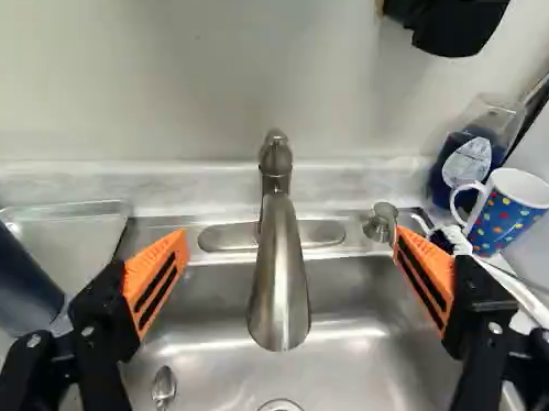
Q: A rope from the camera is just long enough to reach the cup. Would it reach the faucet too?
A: Yes.
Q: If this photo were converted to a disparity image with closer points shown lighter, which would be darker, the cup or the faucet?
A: The cup.
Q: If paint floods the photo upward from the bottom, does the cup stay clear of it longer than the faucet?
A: Yes.
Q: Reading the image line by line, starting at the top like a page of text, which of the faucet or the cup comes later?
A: The faucet.
